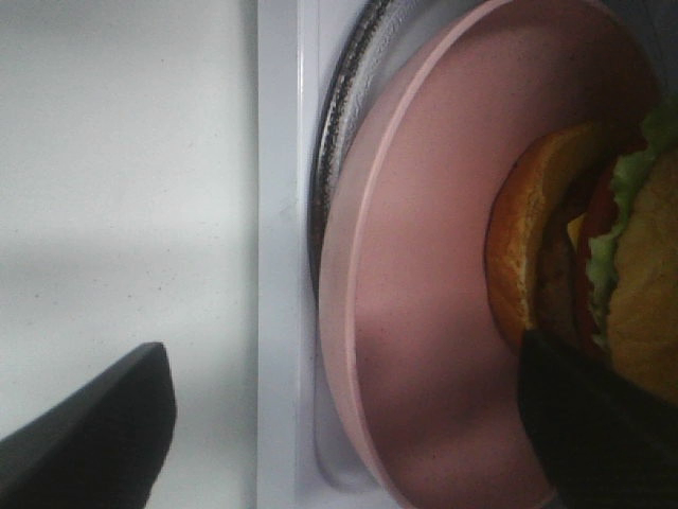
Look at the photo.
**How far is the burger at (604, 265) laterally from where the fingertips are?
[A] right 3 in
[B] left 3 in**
[A]

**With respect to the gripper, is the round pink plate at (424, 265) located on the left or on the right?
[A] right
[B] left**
[A]

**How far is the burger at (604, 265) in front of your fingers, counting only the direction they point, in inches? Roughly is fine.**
2 in

